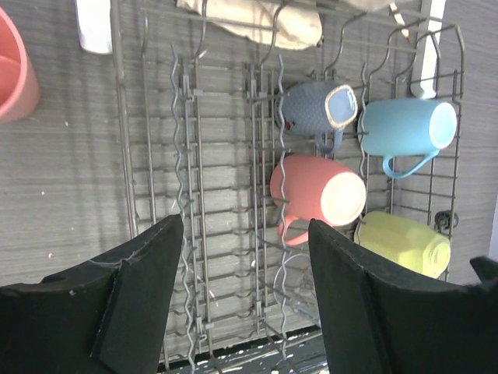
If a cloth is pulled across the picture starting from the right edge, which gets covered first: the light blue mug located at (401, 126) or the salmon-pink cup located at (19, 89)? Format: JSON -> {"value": "the light blue mug"}
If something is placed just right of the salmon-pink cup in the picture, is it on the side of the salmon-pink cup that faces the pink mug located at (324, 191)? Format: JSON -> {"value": "yes"}
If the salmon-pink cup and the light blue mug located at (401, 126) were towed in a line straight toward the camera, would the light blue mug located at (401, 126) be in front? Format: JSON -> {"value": "no"}
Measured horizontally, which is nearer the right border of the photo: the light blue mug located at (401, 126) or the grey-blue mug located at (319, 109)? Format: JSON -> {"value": "the light blue mug"}
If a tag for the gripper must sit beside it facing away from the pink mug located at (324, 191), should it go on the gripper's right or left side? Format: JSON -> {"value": "left"}
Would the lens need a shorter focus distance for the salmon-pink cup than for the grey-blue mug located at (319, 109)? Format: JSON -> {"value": "yes"}
